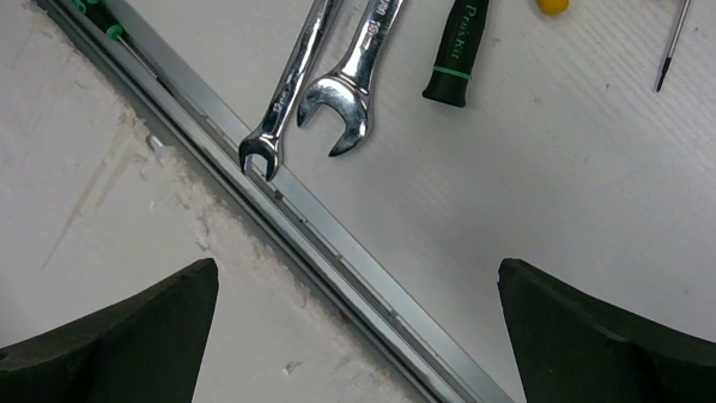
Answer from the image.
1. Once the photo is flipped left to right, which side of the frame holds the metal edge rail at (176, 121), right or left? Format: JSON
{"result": "right"}
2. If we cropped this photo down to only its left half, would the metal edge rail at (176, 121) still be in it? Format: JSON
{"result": "yes"}
